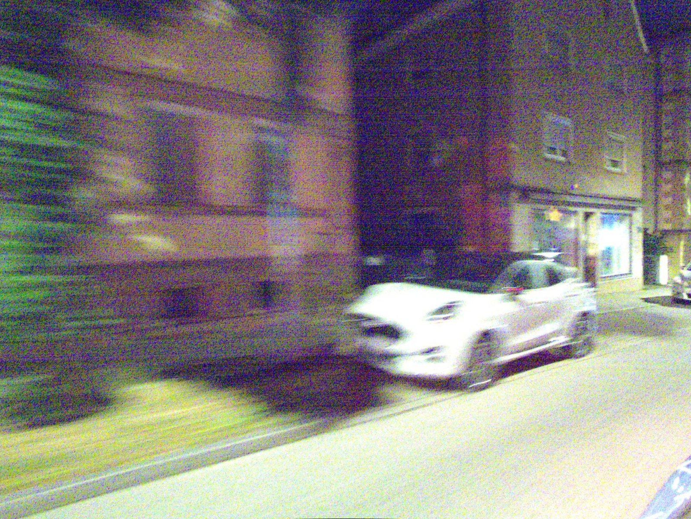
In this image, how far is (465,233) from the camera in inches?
536

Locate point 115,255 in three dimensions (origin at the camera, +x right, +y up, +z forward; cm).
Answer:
(-338, 6, 629)

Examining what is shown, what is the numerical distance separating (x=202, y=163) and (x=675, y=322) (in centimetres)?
1062

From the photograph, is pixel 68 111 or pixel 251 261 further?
pixel 251 261

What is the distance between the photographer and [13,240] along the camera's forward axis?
2.90 meters

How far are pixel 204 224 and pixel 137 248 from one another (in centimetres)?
108

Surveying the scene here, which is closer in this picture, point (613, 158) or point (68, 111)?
point (68, 111)

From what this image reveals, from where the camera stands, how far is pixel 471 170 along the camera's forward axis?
1332cm

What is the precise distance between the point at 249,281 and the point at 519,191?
8.59 metres

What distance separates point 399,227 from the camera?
1601cm

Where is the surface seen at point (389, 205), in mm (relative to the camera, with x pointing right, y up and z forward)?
(1675, 2010, 16463)

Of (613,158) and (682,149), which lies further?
(682,149)

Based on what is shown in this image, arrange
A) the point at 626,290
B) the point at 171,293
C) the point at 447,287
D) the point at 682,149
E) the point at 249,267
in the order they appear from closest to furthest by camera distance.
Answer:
the point at 447,287 → the point at 171,293 → the point at 249,267 → the point at 626,290 → the point at 682,149

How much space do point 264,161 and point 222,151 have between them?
830 millimetres

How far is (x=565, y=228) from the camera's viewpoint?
14742 millimetres

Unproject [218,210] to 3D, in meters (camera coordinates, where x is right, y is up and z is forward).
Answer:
(-2.12, 0.78, 7.15)

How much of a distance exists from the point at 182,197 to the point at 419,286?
159 inches

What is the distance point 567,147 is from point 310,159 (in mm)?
10133

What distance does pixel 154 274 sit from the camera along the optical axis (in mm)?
6509

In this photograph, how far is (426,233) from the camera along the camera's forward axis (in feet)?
49.1

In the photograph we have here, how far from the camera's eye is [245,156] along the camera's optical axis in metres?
7.43

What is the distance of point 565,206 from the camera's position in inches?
544

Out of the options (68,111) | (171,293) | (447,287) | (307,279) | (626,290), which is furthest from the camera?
(626,290)
